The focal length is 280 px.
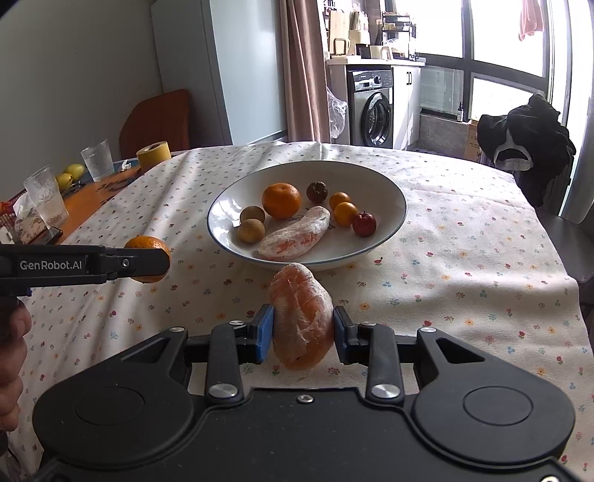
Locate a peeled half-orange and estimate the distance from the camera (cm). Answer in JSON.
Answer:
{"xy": [302, 314], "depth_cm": 12.3}

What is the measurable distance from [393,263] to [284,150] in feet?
1.12

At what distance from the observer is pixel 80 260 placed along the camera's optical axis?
10.1cm

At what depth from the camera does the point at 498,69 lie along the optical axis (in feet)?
5.46

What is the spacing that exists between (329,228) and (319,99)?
1.19 m

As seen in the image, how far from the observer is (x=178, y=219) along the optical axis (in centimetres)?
35.5

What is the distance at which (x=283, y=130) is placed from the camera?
1.25 metres

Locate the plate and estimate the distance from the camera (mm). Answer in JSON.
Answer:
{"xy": [375, 191], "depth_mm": 314}

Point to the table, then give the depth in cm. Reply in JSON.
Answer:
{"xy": [482, 260], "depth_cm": 24.2}

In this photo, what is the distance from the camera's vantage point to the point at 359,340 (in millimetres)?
95

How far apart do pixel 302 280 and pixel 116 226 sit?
37.5 centimetres

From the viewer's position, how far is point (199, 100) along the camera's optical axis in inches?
40.09

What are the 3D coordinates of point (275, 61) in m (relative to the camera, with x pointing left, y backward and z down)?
(0.130, -1.047, -0.826)

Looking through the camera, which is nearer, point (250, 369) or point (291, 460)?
point (291, 460)

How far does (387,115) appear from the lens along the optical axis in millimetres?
1869

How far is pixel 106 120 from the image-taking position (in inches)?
39.65

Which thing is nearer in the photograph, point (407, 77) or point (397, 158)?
point (397, 158)

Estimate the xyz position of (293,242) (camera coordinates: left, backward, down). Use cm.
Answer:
(1.0, -25.4, -0.2)

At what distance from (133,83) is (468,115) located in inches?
108.23

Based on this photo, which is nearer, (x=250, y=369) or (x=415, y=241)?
(x=250, y=369)
